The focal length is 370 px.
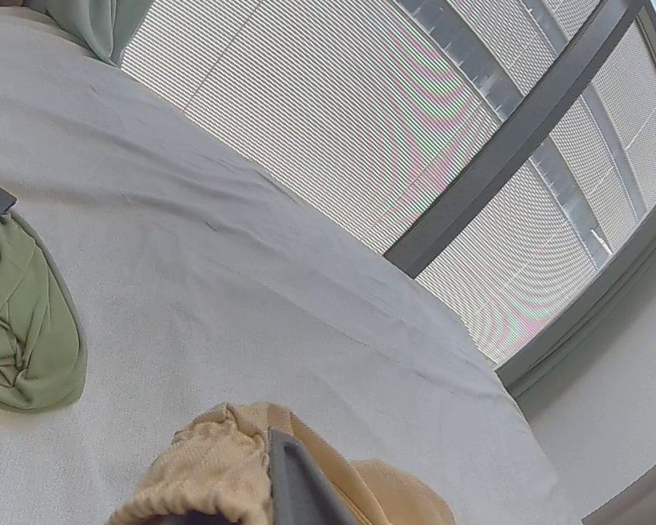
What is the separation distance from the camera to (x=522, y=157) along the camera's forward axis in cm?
136.5

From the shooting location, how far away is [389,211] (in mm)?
1500

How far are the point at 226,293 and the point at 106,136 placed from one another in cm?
32.3

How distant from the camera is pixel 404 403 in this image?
0.58 meters

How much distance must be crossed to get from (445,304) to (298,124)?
986 millimetres

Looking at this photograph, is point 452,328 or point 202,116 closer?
point 202,116

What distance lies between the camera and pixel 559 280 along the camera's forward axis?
182.3 cm

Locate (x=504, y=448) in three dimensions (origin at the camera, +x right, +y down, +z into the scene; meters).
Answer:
(0.415, 0.419, 0.787)

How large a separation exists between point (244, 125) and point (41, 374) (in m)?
1.10

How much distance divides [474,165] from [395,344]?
100.3 centimetres

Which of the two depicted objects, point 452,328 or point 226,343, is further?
point 452,328

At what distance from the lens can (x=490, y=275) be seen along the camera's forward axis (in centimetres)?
167.4

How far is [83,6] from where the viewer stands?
0.68 metres

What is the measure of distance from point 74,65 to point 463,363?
127.0 centimetres

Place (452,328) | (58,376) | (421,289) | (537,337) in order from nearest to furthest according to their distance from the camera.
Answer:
(58,376) → (452,328) → (421,289) → (537,337)

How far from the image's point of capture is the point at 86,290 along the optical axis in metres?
0.28

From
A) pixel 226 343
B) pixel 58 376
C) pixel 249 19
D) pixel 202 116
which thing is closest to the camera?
pixel 58 376

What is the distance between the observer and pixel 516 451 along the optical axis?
2.738 ft

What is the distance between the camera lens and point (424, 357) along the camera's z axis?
0.83 m

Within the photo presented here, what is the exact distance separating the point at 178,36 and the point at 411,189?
3.309ft

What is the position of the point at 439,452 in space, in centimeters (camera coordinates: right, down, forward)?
(17.7, 28.6, 53.9)

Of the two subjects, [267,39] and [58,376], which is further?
[267,39]

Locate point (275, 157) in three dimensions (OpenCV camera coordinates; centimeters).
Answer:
(-17.5, -36.2, 123.9)
